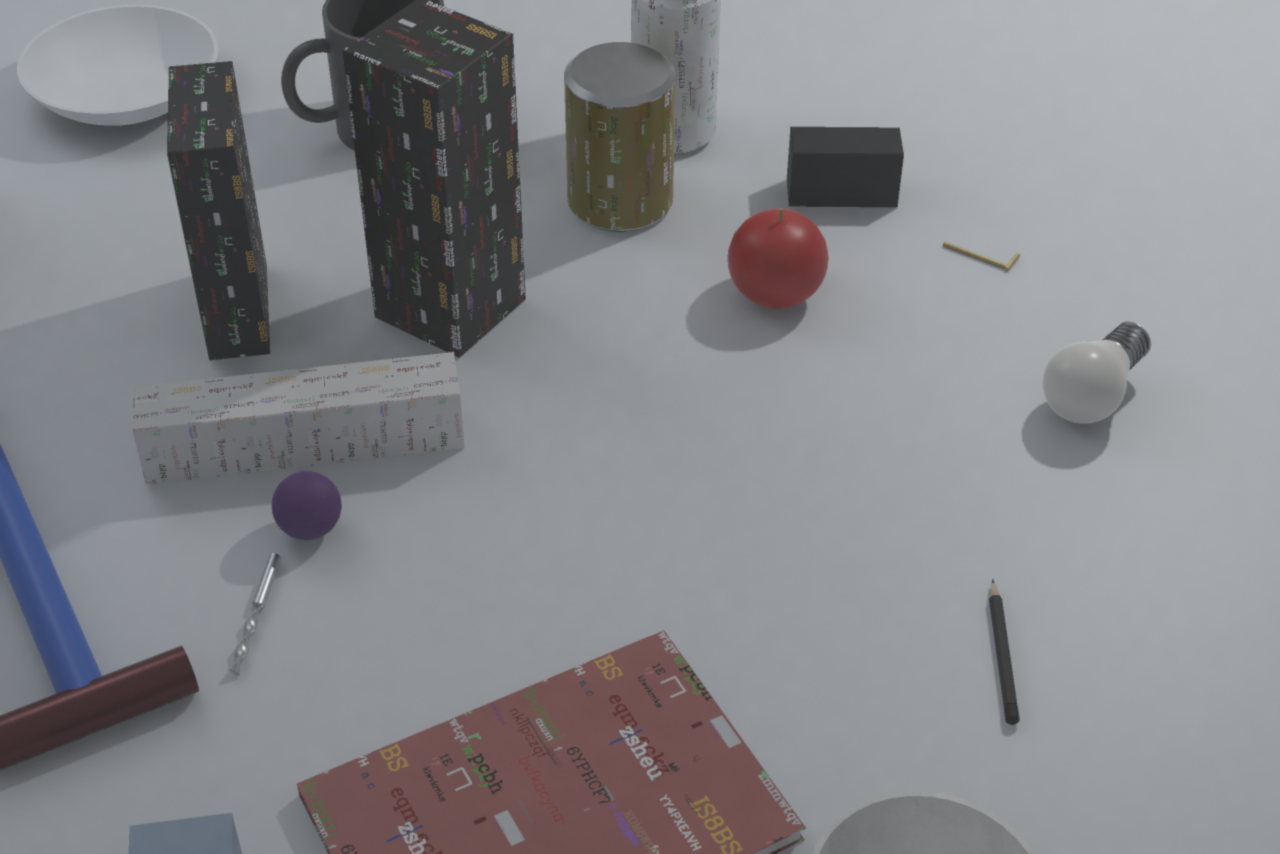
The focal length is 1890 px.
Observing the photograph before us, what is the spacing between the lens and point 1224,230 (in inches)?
51.51

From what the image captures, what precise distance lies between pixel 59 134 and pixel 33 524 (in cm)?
41.6

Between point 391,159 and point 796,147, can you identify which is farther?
point 796,147

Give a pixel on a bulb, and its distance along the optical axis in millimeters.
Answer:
(1094, 374), 1134 millimeters

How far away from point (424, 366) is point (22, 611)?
0.881 ft

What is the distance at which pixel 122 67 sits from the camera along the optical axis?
1440 millimetres

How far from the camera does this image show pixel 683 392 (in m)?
1.187

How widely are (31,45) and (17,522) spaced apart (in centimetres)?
48.8

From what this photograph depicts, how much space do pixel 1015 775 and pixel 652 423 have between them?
32.1 cm

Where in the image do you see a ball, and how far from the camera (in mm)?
[306,505], 1067 mm

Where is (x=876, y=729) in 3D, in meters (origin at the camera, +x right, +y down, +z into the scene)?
(0.125, 0.160, 0.999)

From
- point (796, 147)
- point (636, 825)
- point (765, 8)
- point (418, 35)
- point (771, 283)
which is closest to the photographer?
point (636, 825)

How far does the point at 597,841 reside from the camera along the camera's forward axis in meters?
0.935

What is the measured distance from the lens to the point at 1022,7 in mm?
1516

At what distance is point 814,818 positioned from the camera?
95.9cm

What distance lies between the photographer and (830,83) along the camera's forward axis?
56.55 inches

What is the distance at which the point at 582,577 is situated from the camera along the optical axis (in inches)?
42.32

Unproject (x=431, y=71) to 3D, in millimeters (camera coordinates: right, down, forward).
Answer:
(-119, -203, 1079)

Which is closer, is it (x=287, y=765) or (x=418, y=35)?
(x=287, y=765)
